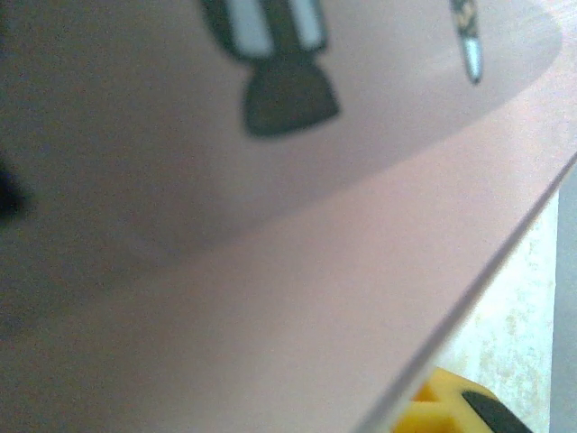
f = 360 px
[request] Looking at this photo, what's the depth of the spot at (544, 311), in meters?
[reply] 0.393 m
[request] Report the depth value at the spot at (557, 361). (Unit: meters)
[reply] 0.469 m
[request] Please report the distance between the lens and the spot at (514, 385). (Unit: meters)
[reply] 0.319 m
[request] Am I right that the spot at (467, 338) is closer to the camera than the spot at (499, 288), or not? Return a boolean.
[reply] true
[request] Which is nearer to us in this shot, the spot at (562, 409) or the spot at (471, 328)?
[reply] the spot at (471, 328)
